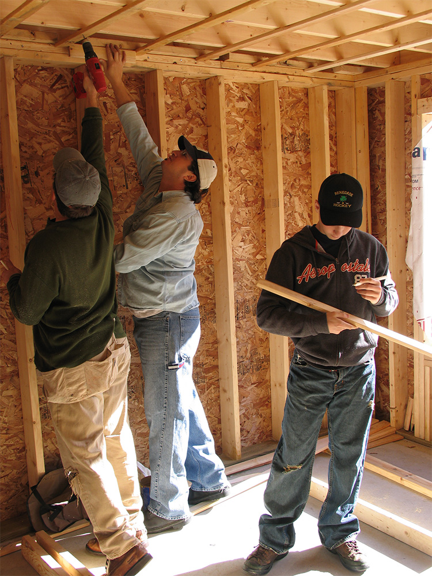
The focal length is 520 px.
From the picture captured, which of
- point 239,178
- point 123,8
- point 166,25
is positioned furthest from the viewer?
point 239,178

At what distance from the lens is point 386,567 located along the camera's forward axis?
2.64 m

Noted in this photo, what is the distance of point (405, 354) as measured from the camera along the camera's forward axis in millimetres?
4336

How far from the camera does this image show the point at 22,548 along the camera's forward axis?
110 inches

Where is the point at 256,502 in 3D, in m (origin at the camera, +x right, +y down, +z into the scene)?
(0.26, 1.35, 3.29)

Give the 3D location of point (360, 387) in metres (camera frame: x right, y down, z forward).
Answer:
(0.69, 0.48, 2.51)

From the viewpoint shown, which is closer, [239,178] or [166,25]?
[166,25]

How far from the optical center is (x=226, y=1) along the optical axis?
9.08 feet

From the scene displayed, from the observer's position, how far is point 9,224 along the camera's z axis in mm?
2877

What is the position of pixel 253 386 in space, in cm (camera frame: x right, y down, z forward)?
(30, 77, 411)

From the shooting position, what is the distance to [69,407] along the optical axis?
8.21ft

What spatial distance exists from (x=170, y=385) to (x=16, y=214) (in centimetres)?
127

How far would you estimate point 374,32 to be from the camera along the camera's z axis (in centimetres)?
296

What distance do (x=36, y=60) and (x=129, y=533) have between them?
2532 mm

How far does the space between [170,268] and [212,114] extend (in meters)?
1.35

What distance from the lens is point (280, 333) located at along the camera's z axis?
8.00 feet

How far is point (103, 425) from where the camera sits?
2648 millimetres

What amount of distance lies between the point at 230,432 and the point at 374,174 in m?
2.43

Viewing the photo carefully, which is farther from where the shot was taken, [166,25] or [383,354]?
[383,354]

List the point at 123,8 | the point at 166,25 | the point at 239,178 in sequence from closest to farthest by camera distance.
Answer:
1. the point at 123,8
2. the point at 166,25
3. the point at 239,178

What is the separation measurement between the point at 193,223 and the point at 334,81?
211 cm

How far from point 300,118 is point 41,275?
268cm

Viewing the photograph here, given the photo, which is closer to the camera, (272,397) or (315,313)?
(315,313)
